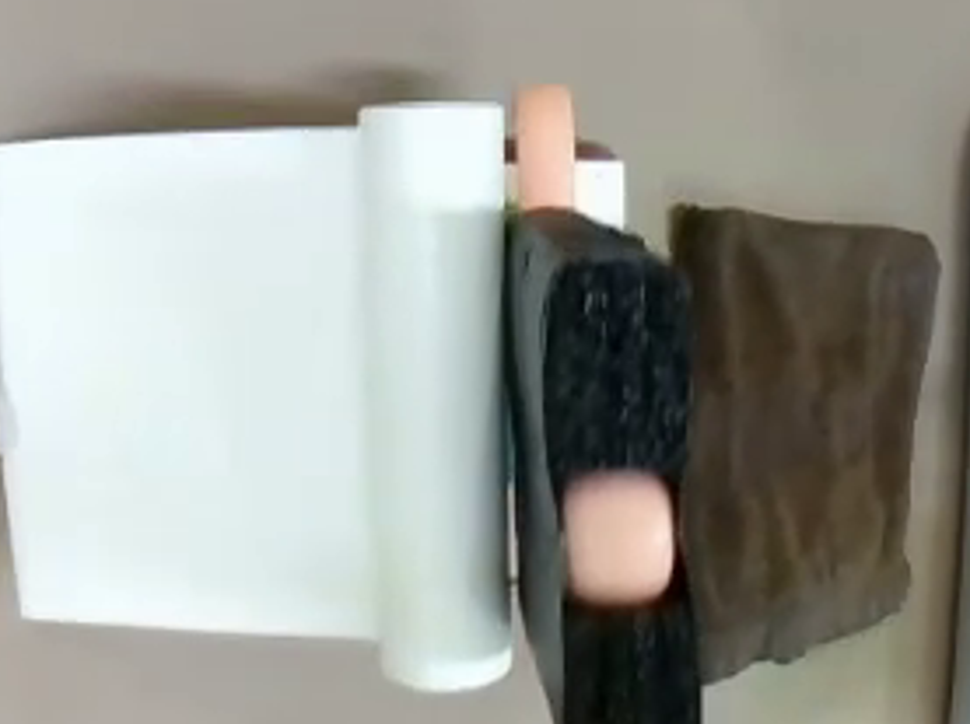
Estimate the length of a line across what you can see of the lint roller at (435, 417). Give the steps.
Actual size ≈ 10.8 cm
Edge pixels: (429, 106), (441, 690)
Size in pixels = √((441 - 429)² + (690 - 106)²) = 584 px
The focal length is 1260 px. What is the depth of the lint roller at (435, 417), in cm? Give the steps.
Depth = focal length × actual size / size in pixels = 1260 × 10.8 / 584 = 23.3 cm
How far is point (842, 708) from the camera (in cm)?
53.9
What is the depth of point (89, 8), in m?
0.247
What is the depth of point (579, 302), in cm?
16.5
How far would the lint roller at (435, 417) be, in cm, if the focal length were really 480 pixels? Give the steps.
Depth = focal length × actual size / size in pixels = 480 × 10.8 / 584 = 8.9 cm
